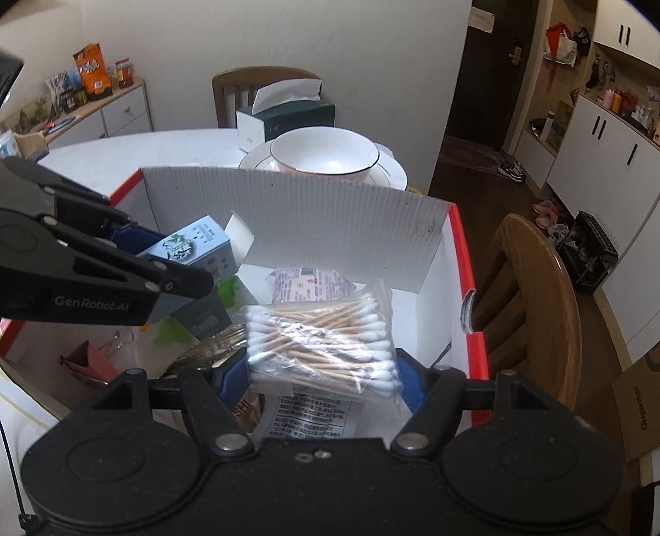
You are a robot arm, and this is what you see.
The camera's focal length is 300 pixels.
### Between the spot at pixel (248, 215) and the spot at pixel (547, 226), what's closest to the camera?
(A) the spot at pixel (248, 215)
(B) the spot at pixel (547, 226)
A

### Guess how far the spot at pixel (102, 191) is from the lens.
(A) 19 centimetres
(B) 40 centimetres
B

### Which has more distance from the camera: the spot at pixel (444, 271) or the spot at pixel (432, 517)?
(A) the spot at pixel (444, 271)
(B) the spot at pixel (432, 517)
A

